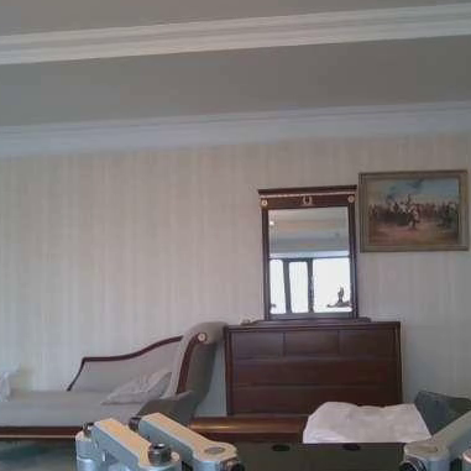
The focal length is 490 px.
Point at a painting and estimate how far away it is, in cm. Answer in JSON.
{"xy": [411, 209], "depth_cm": 354.7}
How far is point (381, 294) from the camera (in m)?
3.54
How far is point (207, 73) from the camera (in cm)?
295.6
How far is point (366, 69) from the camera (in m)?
2.98
